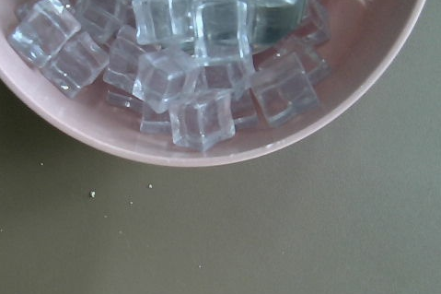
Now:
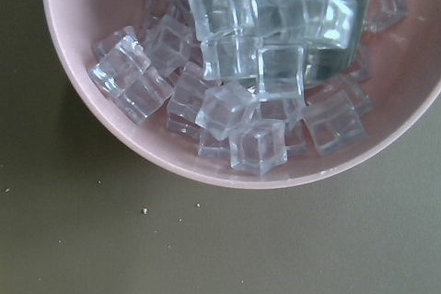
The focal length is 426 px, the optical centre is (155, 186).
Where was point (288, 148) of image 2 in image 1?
[240, 121]
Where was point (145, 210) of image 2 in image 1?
[92, 193]
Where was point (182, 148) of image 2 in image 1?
[124, 124]
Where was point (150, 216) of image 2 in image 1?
[98, 199]
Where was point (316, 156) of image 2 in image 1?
[267, 128]
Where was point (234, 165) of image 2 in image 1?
[176, 141]
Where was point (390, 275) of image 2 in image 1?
[356, 254]
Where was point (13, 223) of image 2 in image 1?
out of view
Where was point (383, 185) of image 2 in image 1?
[347, 159]
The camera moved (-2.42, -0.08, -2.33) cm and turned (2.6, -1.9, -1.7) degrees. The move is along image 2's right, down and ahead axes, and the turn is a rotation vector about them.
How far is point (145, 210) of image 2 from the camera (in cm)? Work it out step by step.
In image 1: (92, 193)
Lens distortion: small
With the camera's turn undone = (92, 193) rotated by (-2.6, 1.9, 1.7) degrees = (106, 211)
Shift in x = 106 - 145 = -39 px
Pixels from centre = 106 - 155 = -49 px
Depth = (focal length × move right - pixels from centre × move ahead) / shift = (426 × (-2.42) - (-49) × (-2.33)) / (-39) = (-1030.92 - 114.17) / (-39) = -1145.09 / (-39) = 29.4 cm
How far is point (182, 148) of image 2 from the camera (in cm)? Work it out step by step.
In image 1: (124, 124)
Lens distortion: small
With the camera's turn undone = (124, 124) rotated by (-2.6, 1.9, 1.7) degrees = (140, 143)
Shift in x = 140 - 182 = -42 px
Pixels from centre = 140 - 155 = -15 px
Depth = (focal length × move right - pixels from centre × move ahead) / shift = (426 × (-2.42) - (-15) × (-2.33)) / (-42) = (-1030.92 - 34.95) / (-42) = -1065.87 / (-42) = 25.4 cm
